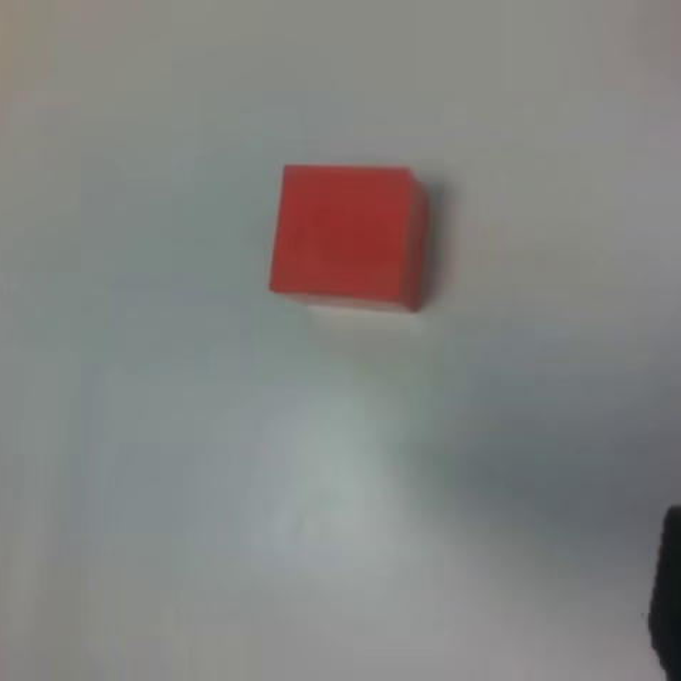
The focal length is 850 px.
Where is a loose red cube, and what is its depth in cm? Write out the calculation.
Position in the image: (349, 234)
Edges: (275, 232), (428, 240)
Size in the image = sqrt((428 - 275)**2 + (240 - 232)**2) = 153 px
Actual size ~ 5.1 cm
Distance = focal length * actual size / size in the image = 850 * 5.1 / 153 = 28.3 cm
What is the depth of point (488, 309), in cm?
27.1
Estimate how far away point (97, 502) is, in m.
0.31
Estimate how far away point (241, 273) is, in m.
0.30
